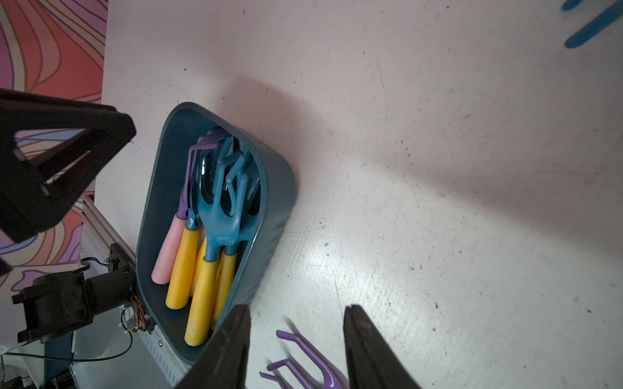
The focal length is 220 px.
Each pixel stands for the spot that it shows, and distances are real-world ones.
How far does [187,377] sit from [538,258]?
0.199 meters

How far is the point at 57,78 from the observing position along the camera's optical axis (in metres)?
0.459

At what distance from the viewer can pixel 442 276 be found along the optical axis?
166 mm

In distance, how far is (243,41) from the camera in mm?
257

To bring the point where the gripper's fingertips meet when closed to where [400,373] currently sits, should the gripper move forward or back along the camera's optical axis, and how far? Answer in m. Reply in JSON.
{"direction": "back", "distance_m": 0.034}

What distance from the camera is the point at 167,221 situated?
0.968ft

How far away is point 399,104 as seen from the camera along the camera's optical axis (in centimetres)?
17.5

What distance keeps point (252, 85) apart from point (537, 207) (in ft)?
0.873

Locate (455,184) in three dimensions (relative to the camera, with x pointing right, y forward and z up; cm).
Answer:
(11.1, 15.9, 0.6)

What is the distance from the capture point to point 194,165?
25.0 centimetres

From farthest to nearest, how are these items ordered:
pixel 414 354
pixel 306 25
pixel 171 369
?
1. pixel 171 369
2. pixel 306 25
3. pixel 414 354

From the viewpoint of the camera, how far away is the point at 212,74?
0.940 feet

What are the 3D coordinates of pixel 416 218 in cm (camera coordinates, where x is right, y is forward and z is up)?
(9.0, 17.2, -1.8)

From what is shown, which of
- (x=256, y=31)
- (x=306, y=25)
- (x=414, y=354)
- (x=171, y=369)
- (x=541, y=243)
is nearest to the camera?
(x=541, y=243)

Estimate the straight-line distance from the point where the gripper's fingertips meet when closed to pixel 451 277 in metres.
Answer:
0.130

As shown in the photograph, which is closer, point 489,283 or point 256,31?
point 489,283

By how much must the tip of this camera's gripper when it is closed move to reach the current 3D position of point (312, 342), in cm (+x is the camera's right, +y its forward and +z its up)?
(1.0, 13.2, -9.4)

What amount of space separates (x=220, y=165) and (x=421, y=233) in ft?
0.630

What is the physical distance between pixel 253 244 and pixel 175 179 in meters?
0.159

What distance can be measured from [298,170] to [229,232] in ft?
0.302

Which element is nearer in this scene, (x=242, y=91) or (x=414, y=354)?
(x=414, y=354)

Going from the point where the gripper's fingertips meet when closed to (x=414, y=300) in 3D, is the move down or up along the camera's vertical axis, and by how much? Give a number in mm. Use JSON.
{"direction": "down", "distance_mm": 30}

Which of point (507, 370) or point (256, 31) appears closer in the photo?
point (507, 370)

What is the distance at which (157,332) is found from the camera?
391 mm

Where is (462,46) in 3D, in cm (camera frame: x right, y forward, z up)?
(11.3, 15.3, 9.7)

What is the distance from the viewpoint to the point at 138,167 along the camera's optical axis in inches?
15.86

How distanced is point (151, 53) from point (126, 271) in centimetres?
36.9
